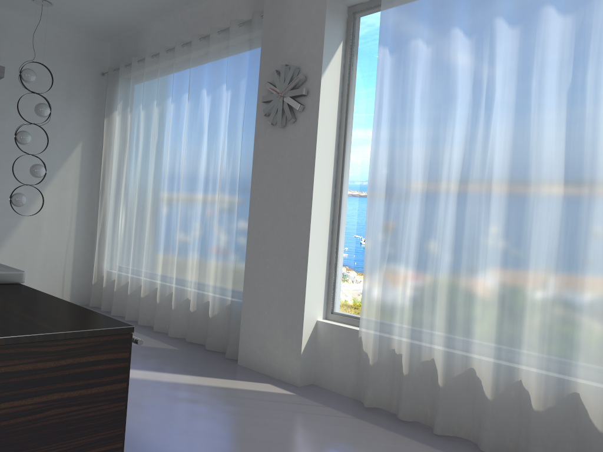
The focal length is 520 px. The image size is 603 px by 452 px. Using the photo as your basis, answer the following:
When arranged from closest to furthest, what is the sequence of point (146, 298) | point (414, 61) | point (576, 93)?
point (576, 93) → point (414, 61) → point (146, 298)

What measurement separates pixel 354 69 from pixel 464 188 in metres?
1.51

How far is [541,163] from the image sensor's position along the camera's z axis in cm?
291

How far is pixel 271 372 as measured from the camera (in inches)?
165

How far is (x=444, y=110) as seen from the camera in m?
3.34

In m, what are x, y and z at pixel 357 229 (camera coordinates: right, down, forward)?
(0.43, 0.03, 4.02)

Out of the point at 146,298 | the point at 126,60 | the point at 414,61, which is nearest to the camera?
the point at 414,61

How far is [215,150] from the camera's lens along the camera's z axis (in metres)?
5.07

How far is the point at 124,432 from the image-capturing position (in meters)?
1.63

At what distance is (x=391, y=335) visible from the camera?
3.54 metres

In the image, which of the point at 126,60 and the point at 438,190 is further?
the point at 126,60

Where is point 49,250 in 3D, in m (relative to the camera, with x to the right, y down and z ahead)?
(-3.17, 0.31, 6.57)

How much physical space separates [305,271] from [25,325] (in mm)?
2601

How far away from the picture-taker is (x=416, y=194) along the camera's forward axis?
3.44 meters

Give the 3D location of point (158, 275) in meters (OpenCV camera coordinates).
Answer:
(-1.57, 0.55, 5.74)

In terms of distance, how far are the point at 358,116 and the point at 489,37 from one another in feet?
3.90

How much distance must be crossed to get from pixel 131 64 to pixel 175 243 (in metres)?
2.45

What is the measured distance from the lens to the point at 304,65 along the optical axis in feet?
13.6

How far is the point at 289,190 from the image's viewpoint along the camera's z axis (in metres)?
4.17

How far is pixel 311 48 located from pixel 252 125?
2.97 feet

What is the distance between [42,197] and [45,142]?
38.4 inches

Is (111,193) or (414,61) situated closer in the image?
(414,61)

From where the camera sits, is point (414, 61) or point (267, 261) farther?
point (267, 261)
